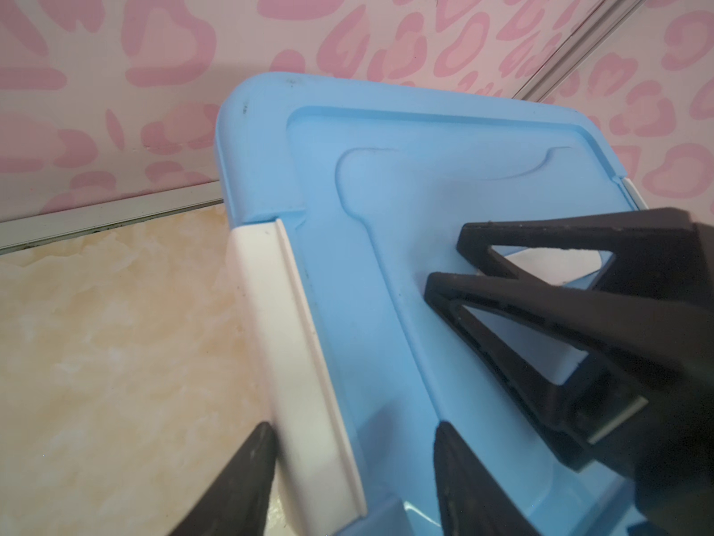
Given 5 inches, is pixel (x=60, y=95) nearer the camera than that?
Nope
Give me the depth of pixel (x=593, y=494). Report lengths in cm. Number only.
12.8
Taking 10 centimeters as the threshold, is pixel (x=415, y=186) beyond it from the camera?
Yep
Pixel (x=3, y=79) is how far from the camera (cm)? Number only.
16.7
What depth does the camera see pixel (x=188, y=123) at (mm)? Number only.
252
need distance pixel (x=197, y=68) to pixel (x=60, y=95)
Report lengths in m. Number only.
0.085
